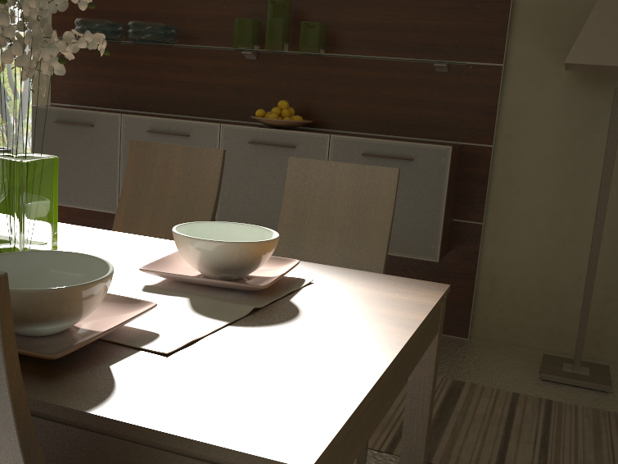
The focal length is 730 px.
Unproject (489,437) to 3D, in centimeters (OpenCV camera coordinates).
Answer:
(69, 78, 274)

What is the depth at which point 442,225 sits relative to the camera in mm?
3535

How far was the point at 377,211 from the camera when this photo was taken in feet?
7.24

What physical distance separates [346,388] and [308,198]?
1256 mm

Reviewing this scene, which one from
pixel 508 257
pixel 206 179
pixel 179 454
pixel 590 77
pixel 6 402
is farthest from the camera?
pixel 508 257

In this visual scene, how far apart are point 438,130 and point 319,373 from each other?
9.48ft

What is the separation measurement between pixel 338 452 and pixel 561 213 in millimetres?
3044

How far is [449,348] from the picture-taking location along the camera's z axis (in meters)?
3.74

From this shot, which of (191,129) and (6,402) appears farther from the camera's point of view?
(191,129)

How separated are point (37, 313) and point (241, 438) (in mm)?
398

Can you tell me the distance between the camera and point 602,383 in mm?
3325

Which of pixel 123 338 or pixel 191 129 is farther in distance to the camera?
pixel 191 129

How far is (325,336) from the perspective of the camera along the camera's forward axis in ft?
4.21

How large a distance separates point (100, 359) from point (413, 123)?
300 cm

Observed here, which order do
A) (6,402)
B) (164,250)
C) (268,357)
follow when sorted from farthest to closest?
1. (164,250)
2. (268,357)
3. (6,402)

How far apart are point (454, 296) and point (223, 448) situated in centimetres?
319

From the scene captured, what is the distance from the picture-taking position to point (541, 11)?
3.61 meters

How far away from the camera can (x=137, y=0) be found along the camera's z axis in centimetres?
431

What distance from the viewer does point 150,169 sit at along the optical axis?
2.45 metres

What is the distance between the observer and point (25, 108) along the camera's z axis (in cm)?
489

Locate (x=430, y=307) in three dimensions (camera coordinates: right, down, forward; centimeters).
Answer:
(26, 16, 153)

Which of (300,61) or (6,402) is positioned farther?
(300,61)

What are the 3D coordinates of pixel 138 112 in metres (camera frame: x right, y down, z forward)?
(-1.03, -0.72, 4.41)
